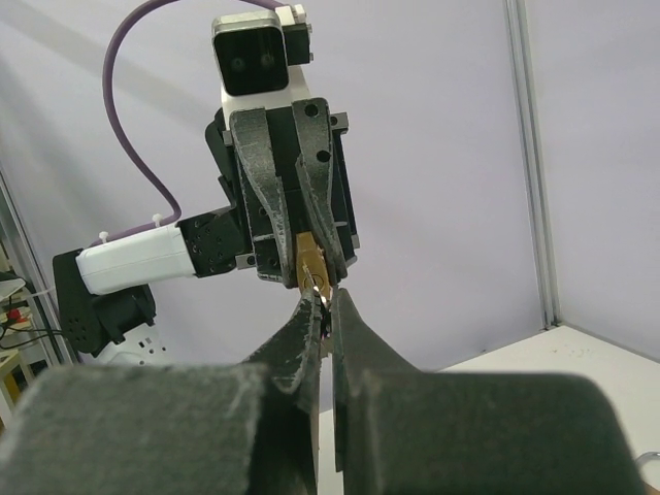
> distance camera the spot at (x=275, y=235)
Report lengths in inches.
about 7.3in
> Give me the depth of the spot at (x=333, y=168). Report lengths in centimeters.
about 23.6cm
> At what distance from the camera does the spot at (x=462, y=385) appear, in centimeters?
about 3.4cm
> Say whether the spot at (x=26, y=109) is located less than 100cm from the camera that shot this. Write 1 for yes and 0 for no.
1
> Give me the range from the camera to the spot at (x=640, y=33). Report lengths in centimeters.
about 63.0cm
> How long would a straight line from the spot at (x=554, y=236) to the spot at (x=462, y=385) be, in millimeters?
about 1008mm
